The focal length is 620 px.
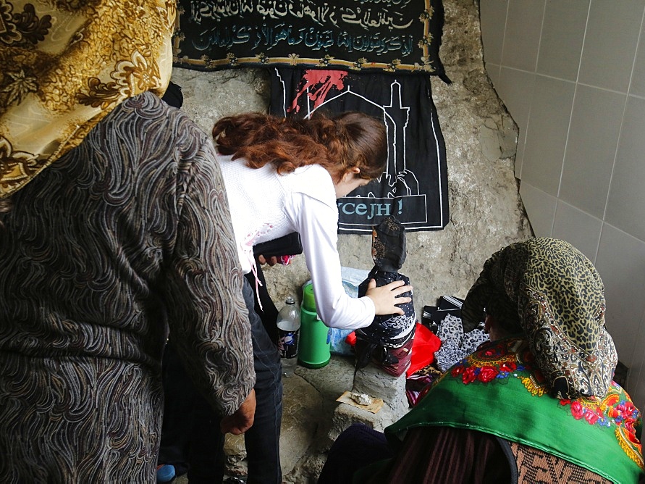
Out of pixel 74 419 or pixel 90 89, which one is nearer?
pixel 90 89

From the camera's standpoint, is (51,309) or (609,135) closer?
(51,309)

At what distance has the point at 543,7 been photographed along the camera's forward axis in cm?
265

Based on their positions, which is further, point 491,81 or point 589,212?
point 491,81

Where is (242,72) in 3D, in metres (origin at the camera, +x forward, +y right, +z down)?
(3.07, -0.39, -0.84)

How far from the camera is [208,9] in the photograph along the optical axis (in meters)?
2.96

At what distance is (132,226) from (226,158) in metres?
0.65

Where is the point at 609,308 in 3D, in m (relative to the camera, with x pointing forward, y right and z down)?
(2.24, 1.04, 0.24)

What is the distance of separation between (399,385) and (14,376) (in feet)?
4.77

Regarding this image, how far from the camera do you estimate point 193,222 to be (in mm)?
975

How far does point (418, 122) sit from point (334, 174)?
5.23 feet

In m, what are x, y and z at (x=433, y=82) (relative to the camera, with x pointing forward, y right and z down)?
(3.11, 0.56, -0.80)

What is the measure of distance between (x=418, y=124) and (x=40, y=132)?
244 cm

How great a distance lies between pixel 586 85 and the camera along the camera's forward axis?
240 cm

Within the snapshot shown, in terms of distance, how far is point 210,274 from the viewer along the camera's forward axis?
3.33ft

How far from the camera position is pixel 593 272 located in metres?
1.30

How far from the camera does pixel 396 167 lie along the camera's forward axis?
123 inches

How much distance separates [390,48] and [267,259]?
168 centimetres

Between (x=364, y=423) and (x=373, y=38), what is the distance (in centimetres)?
184

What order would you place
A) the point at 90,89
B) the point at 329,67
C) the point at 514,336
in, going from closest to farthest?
the point at 90,89
the point at 514,336
the point at 329,67

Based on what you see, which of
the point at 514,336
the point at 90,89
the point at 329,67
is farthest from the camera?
the point at 329,67

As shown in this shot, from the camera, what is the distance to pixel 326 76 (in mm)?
3061

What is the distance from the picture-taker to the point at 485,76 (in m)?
3.11
